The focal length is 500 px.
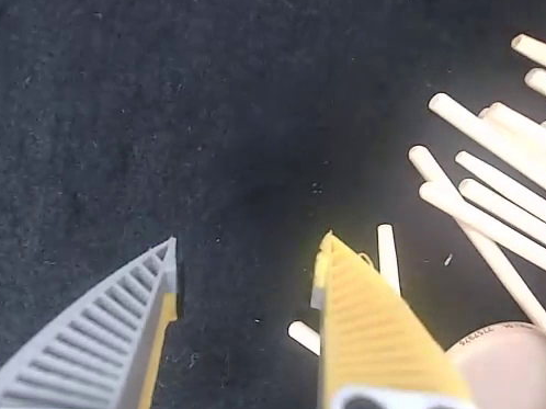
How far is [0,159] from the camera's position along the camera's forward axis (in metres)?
0.13

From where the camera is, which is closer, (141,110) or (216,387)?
(141,110)

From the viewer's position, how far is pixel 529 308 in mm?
162

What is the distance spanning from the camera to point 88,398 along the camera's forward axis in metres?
0.08

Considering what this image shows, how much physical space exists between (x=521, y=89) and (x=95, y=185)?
123mm

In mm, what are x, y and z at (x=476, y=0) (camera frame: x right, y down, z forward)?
(54, -55, 136)

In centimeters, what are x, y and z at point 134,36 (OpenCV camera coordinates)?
(-3.7, -4.5, 12.9)

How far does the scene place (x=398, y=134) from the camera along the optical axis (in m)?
0.14

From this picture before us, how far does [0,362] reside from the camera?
153mm

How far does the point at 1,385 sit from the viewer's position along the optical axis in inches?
3.13

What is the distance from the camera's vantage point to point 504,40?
0.14 m

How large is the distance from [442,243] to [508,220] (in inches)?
0.77

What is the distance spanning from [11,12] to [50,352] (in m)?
0.09

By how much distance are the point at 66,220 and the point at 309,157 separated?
0.240 ft

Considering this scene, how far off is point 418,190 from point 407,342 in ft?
0.21

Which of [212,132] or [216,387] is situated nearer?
[212,132]

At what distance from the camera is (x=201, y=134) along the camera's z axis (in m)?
0.14

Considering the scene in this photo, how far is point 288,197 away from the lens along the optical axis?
0.15m

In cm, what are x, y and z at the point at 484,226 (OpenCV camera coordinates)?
(6.1, 0.6, 15.2)

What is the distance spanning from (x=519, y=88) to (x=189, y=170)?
9.6 centimetres

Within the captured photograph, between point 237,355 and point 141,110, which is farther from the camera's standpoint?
point 237,355
